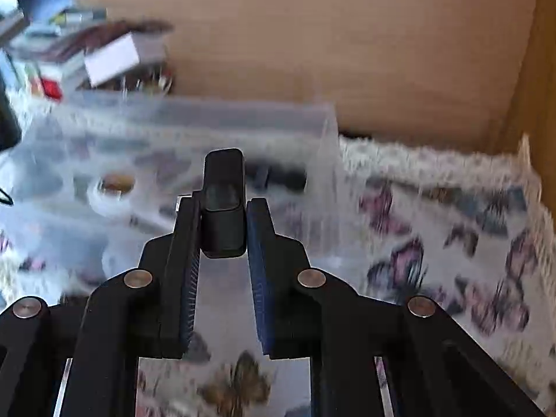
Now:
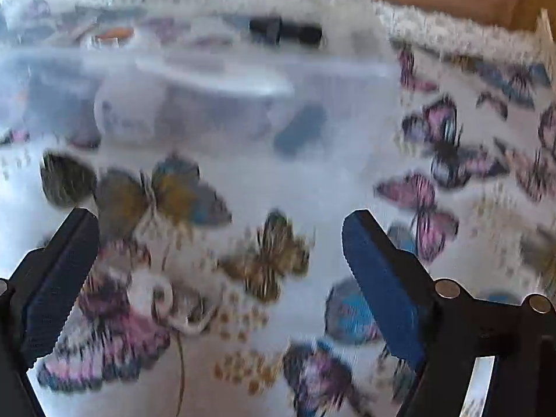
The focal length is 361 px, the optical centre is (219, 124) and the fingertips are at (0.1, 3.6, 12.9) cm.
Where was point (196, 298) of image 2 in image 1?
[178, 416]
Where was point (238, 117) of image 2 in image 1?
[223, 271]
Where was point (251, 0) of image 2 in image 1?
[246, 137]
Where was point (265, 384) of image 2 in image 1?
out of view
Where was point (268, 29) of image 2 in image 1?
[257, 173]
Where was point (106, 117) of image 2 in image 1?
[111, 269]
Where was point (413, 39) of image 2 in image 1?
[394, 175]
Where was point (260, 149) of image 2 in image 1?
[240, 299]
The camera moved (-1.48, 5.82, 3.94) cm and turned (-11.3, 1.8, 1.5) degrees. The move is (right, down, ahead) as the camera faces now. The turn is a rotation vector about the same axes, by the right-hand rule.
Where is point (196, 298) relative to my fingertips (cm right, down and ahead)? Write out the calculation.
In image 1: (178, 416)
Lens distortion: too large to triangulate
Depth ≈ 14.9 cm
Right of the camera ≈ -1.1 cm
Down from the camera ≈ 7.9 cm
Offset = (right, down, depth) - fingertips = (-1.1, 7.9, 14.9) - (0.1, 3.6, 12.9) = (-1.2, 4.3, 2.0) cm
Would the fingertips close on that exact spot? no
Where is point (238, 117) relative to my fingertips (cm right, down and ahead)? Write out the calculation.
In image 1: (223, 271)
Lens distortion: too large to triangulate
Depth ≈ 18.2 cm
Right of the camera = (x - centre x) * depth / focal length = (238 - 219) * 18.2 / 361 = 1.0 cm
Down from the camera = (y - centre y) * depth / focal length = (117 - 124) * 18.2 / 361 = -0.4 cm
Offset = (right, down, depth) - fingertips = (1.0, -0.4, 18.2) - (0.1, 3.6, 12.9) = (0.9, -4.0, 5.3) cm
Would the fingertips close on that exact spot? no
